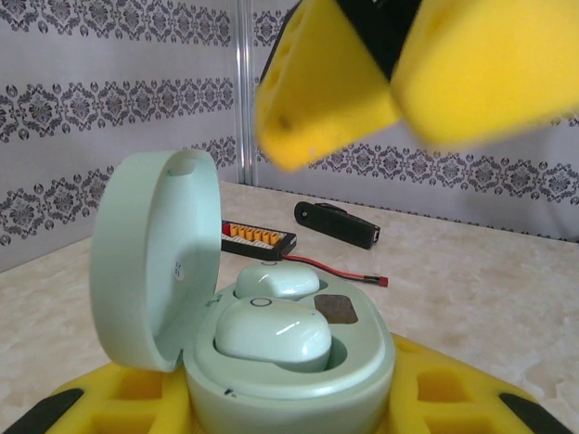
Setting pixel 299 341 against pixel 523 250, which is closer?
pixel 299 341

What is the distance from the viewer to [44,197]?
0.524 m

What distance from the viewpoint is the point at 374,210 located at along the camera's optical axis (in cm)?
71.1

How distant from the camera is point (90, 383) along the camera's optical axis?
0.207 feet

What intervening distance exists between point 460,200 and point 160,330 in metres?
0.756

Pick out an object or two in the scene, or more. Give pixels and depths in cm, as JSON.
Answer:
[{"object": "pale green charging case", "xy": [292, 389], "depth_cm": 5.2}]

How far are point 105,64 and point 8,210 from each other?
264mm

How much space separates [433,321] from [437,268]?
4.91 inches

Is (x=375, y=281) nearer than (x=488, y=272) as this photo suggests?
Yes

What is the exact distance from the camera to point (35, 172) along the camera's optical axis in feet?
1.670

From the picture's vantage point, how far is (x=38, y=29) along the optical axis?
481 millimetres

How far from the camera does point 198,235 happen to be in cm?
9.5

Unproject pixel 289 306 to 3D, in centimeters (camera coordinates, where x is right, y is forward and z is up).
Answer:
(0.0, 6.7, -1.6)

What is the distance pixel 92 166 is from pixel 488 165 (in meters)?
0.698

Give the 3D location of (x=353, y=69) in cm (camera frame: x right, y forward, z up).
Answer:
(2.2, 12.5, 5.1)

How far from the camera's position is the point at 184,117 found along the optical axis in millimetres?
741

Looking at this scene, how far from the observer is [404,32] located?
0.133 metres

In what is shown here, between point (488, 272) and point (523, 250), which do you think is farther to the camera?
point (523, 250)
